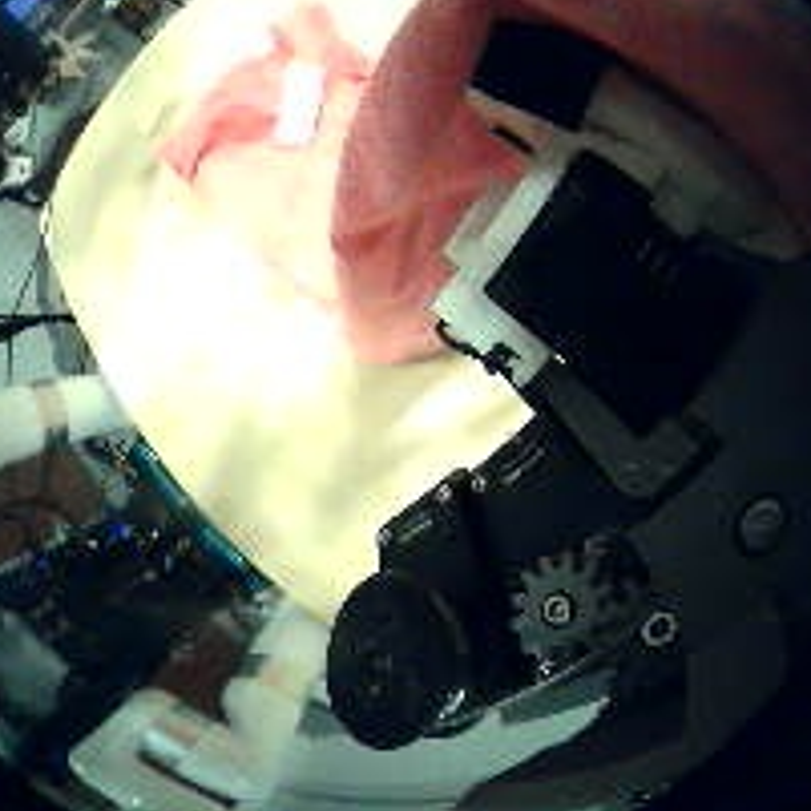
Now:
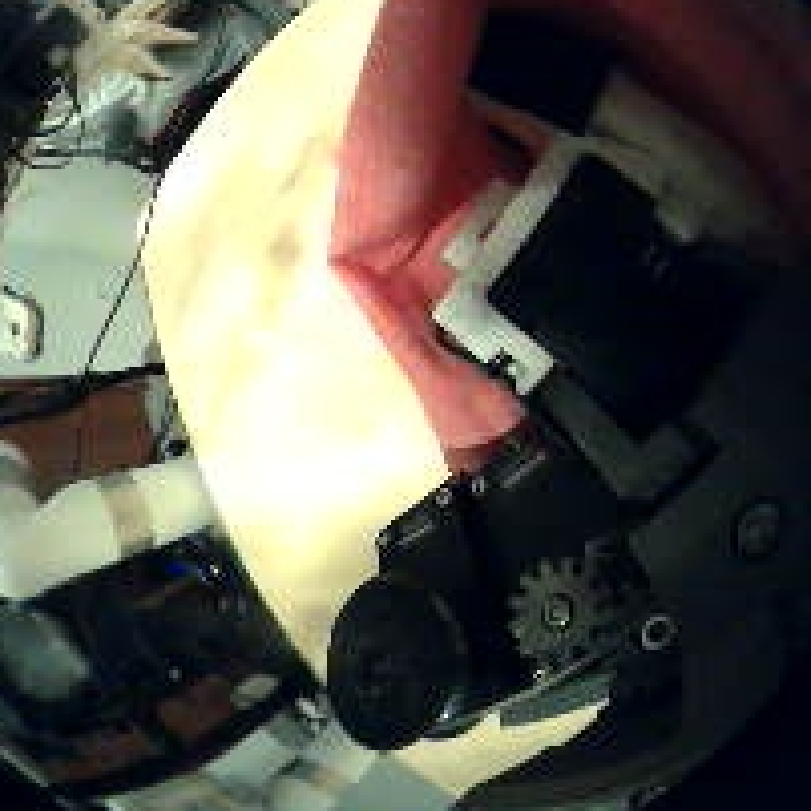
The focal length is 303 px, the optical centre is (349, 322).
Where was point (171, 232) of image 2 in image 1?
[67, 215]
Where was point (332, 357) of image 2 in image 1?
[166, 233]
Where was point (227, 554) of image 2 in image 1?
[140, 461]
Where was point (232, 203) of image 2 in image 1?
[107, 179]
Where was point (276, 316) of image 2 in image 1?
[136, 228]
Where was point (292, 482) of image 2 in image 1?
[156, 325]
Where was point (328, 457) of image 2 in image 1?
[172, 293]
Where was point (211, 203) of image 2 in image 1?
[94, 184]
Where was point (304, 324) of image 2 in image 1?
[151, 224]
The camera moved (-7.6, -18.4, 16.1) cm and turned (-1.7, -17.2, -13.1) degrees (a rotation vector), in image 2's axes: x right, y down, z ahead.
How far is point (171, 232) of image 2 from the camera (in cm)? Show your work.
Match in image 1: (67, 215)
Lens distortion: too large to triangulate
Depth: about 36.0 cm
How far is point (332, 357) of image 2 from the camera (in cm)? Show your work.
Match in image 1: (166, 233)
Lens distortion: too large to triangulate
Depth: about 21.9 cm
